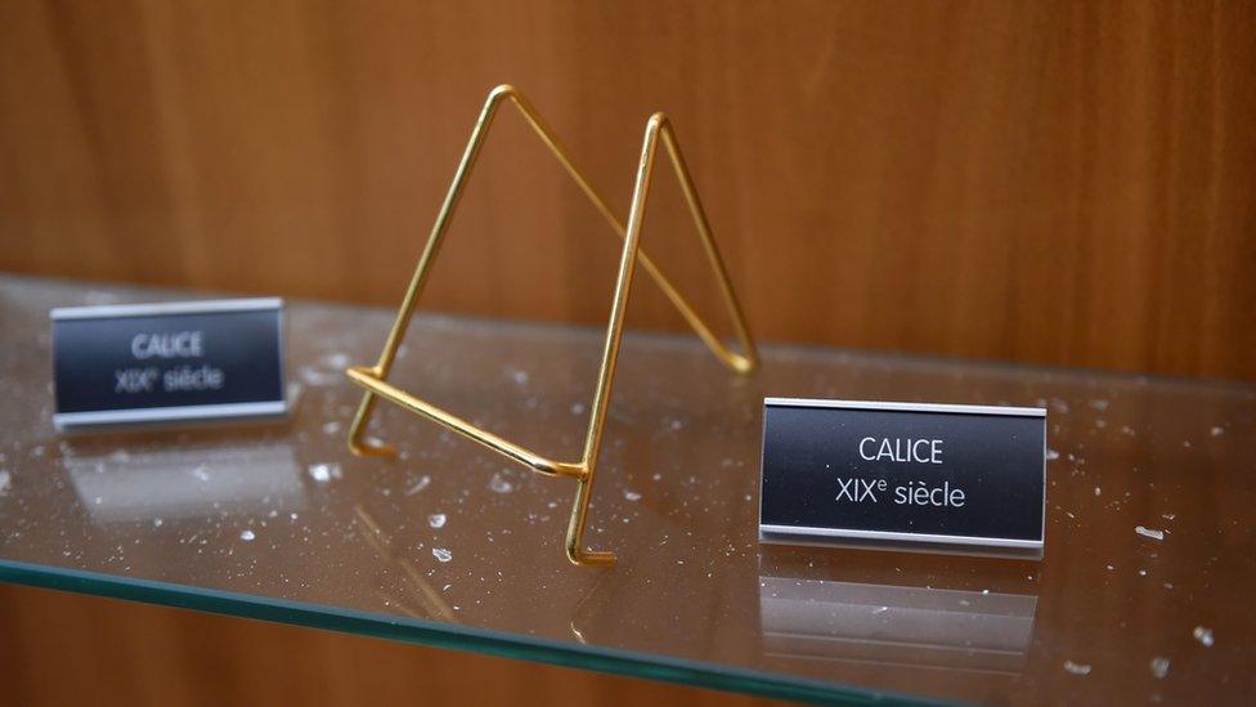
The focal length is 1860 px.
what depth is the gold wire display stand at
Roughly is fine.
46 cm
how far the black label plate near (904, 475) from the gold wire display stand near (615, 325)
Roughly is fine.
8 cm
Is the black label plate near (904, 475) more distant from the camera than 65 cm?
no
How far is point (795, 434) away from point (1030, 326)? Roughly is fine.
12 cm
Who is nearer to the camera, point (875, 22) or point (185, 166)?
point (875, 22)
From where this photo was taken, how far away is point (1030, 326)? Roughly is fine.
55 cm
